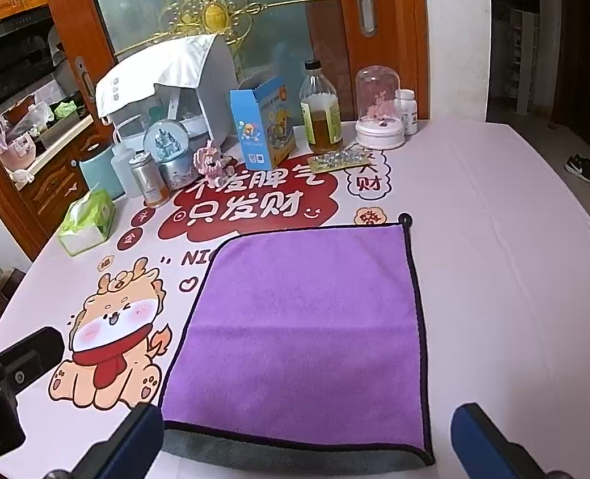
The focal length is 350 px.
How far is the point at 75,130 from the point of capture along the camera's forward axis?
5.301ft

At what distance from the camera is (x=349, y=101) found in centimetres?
85.6

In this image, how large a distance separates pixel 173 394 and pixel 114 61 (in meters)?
0.90

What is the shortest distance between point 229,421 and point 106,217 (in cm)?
54.0

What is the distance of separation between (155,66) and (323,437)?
74.7cm

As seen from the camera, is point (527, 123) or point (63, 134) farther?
point (527, 123)

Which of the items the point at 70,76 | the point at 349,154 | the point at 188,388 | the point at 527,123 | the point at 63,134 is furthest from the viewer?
the point at 527,123

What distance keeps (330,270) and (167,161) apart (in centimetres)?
43.6

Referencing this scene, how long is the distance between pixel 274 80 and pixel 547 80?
10.373ft

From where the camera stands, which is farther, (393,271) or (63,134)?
(63,134)

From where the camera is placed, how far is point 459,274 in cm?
41.5

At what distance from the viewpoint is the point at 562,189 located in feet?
1.74

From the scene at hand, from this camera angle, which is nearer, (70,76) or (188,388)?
(188,388)

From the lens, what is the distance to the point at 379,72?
0.62 m

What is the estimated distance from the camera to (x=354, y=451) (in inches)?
10.31

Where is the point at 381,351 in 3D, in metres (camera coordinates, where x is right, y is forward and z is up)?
(0.093, 0.350, -0.119)

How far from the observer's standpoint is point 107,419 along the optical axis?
13.37 inches

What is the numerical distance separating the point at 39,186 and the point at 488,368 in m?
1.85

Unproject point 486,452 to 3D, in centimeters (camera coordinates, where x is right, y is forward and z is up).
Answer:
(5.7, 7.6, -6.0)

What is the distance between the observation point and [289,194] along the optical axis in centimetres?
61.9

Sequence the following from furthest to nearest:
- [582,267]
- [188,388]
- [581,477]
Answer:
[582,267] → [188,388] → [581,477]

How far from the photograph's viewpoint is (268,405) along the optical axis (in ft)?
1.06

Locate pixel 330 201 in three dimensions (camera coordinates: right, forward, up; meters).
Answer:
(0.059, 0.581, 0.065)
